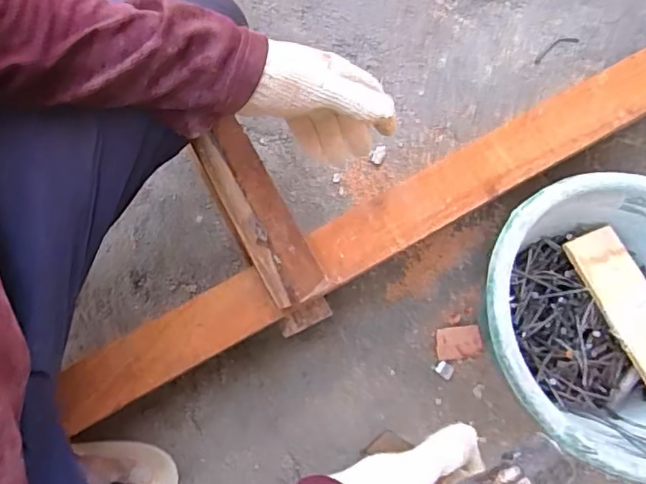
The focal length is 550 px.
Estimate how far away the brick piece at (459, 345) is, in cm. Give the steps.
Edges: (435, 343), (483, 343)
True size ≈ 5.6 cm
Size in the image = 483 − 435 = 48 px
Depth = focal length × true size / size in the image = 550 × 5.6 / 48 = 64.2 cm
